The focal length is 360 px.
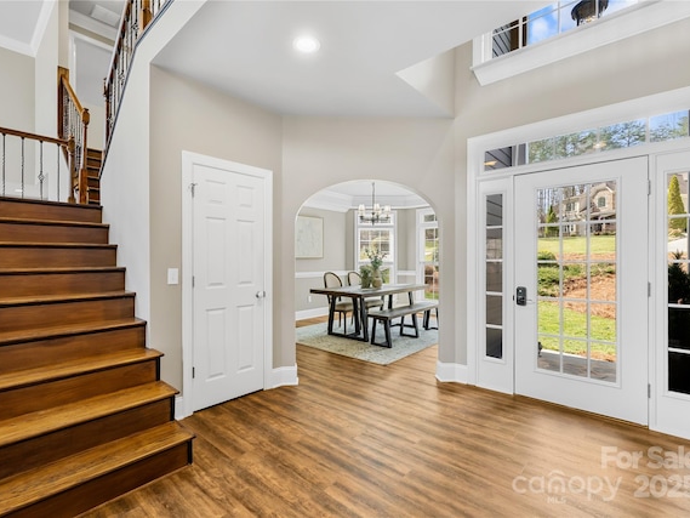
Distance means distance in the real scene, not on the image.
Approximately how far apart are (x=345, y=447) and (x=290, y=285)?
174 centimetres

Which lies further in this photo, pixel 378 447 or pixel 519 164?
pixel 519 164

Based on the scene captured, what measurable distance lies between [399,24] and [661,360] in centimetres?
303

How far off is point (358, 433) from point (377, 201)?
6565mm

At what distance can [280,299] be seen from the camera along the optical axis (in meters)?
3.71

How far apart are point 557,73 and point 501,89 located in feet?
1.52

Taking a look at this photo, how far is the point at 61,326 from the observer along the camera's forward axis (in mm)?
2471

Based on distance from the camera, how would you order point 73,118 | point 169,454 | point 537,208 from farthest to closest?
point 73,118
point 537,208
point 169,454

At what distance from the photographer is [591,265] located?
3055mm

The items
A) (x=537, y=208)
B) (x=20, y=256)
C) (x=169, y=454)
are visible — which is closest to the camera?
(x=169, y=454)

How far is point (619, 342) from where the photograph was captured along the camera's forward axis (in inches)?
114

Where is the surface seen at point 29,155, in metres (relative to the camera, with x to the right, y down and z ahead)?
(-4.91, -1.60, 5.53)

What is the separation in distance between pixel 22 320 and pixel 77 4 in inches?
215

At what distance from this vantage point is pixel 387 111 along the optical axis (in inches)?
141

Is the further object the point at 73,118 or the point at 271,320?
the point at 73,118

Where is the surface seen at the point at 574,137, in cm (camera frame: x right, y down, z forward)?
(194, -103, 311)

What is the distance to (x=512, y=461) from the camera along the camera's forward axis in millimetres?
2336

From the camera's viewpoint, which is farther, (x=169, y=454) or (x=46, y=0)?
(x=46, y=0)

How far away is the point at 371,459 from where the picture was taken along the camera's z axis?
2.36 m

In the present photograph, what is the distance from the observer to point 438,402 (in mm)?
3285

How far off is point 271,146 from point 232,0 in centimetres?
158

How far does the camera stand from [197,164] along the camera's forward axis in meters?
3.03

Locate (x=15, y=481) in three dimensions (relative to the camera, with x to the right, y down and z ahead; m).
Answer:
(-1.63, 1.10, 1.75)
